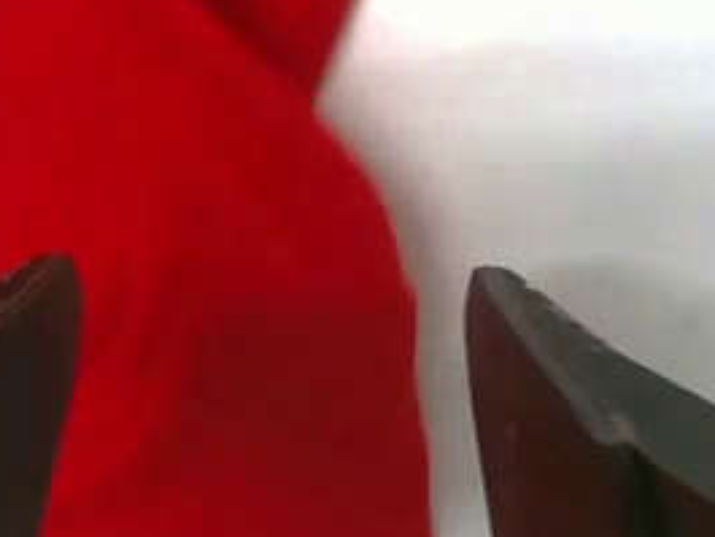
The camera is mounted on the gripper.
Prompt: How far is the spot at pixel (519, 268) from where the picture was taken? Report lengths in millimeters.
Response: 194 mm

Prompt: From this vantage point, how far off is the spot at pixel (470, 473)? Report lengths in millimeters.
Response: 207 mm

Prompt: What is the direct line distance between the spot at pixel (198, 228) and the spot at pixel (519, 268)? Report lengths in millimeters.
Response: 59 mm

Prompt: How far is the spot at pixel (330, 441) from where the picture was taken? Report lengths in millimeters.
Response: 207 mm

Prompt: What is the depth value of the spot at pixel (284, 63)? Report lengths in millimeters.
Response: 187 mm

